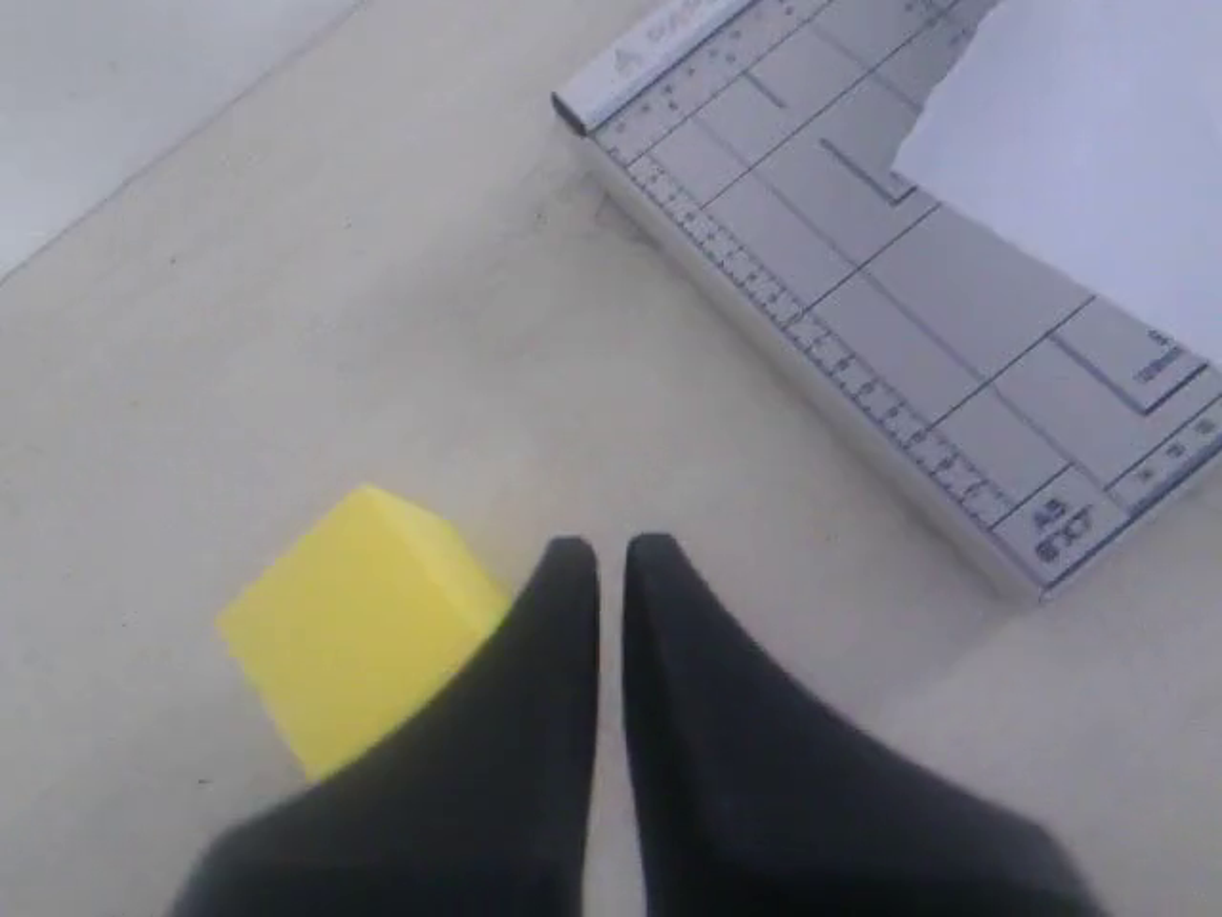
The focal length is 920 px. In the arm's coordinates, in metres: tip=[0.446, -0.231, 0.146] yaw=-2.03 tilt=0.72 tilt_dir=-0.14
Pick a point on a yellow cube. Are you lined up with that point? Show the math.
Yellow cube: at (379, 602)
Spot straight below the gripper: (731, 688)
Offset right in the picture ≈ -0.091 m
Offset up in the picture ≈ 0.020 m
Picture right, in the arm's axes = (cos(yaw), sin(yaw)) = (cos(-2.03), sin(-2.03)) = (-0.443, -0.896)
Picture up, in the arm's axes = (-sin(yaw), cos(yaw)) = (0.896, -0.443)
Move = offset right × picture right + offset up × picture up = -0.091 × (-0.443, -0.896) + 0.020 × (0.896, -0.443) = (0.058, 0.073) m
New position = tip + move = (0.446, -0.231) + (0.058, 0.073) = (0.504, -0.158) m
Length of the move = √(0.058² + 0.073²) = 0.093 m
Lined up (within 0.02 m)? 0.093 ≥ 0.02, so no
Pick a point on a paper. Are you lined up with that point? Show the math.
Paper: at (1072, 132)
Spot straight below the gripper: (731, 688)
Offset right in the picture ≈ 0.109 m
Offset up in the picture ≈ 0.159 m
Picture right, in the arm's axes = (cos(yaw), sin(yaw)) = (cos(-2.03), sin(-2.03)) = (-0.443, -0.896)
Picture up, in the arm's axes = (-sin(yaw), cos(yaw)) = (0.896, -0.443)
Move = offset right × picture right + offset up × picture up = 0.109 × (-0.443, -0.896) + 0.159 × (0.896, -0.443) = (0.094, -0.168) m
New position = tip + move = (0.446, -0.231) + (0.094, -0.168) = (0.540, -0.399) m
Length of the move = √(0.094² + (-0.168)²) = 0.193 m
Lined up (within 0.02 m)? 0.193 ≥ 0.02, so no
